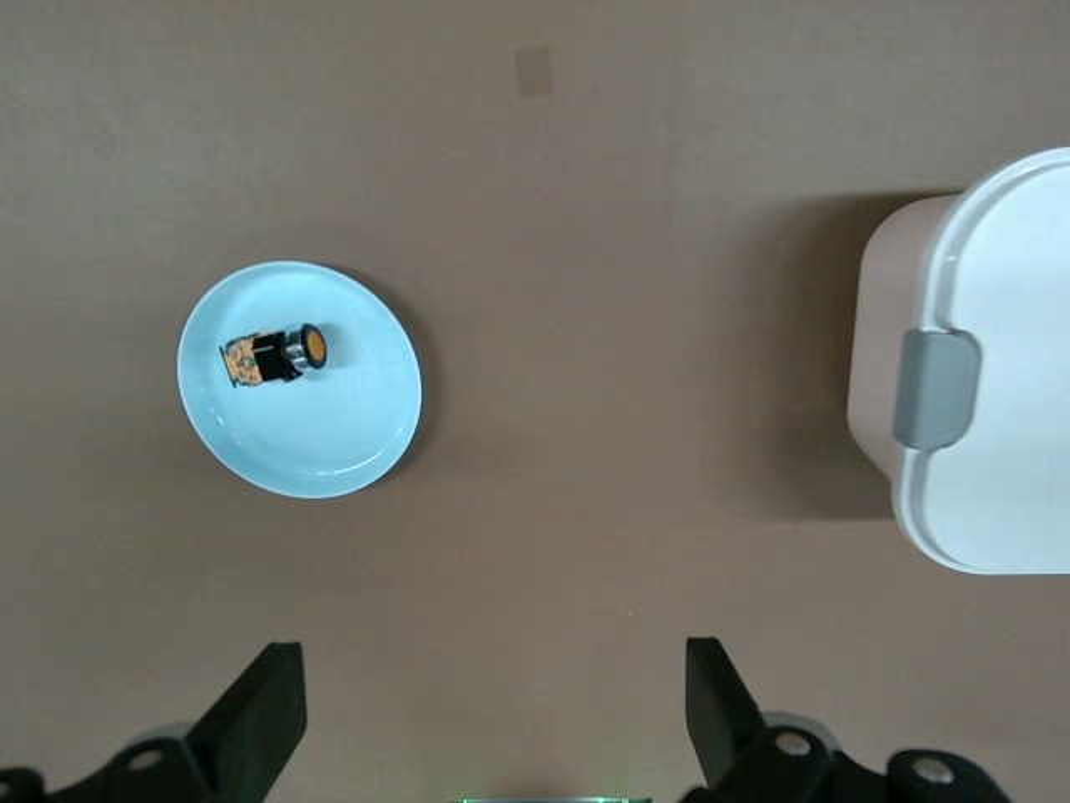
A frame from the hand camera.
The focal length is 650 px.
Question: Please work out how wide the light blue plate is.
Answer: About 7.3 in across.

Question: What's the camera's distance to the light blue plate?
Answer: Close to 20.5 in.

